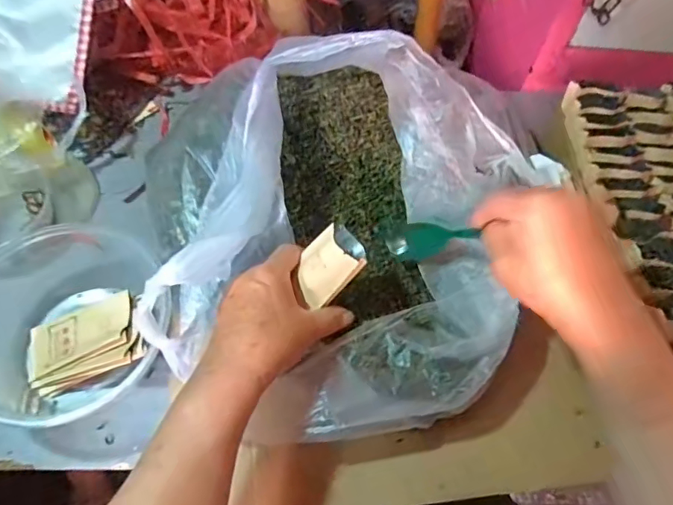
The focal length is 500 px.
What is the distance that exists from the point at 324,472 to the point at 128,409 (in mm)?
181

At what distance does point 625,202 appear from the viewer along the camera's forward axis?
17.83 inches

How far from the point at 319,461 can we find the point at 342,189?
0.889ft

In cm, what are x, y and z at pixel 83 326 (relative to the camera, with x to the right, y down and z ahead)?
(-22.3, 6.5, 44.5)

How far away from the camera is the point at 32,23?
498 millimetres

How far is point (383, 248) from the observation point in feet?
1.67

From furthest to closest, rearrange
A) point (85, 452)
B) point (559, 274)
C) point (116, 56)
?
point (116, 56)
point (85, 452)
point (559, 274)

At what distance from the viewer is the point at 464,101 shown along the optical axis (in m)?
0.42

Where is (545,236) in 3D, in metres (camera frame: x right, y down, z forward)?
(0.130, -0.010, 0.313)

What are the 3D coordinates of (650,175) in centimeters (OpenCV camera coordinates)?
(29.5, -7.2, 47.3)

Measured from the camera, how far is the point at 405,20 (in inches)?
33.11

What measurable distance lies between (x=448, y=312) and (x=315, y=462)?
173 millimetres

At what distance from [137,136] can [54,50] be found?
118 millimetres

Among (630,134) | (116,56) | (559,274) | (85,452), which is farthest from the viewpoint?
(116,56)

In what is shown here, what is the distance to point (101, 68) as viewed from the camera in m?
0.55

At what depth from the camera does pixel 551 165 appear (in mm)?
488

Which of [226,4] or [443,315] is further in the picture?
[226,4]

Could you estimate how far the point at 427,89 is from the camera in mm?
404

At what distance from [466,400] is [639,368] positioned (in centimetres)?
13.8

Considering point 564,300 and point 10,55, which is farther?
point 10,55

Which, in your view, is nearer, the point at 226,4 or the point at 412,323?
the point at 412,323

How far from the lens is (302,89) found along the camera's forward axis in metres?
0.56

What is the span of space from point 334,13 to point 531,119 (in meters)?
0.42
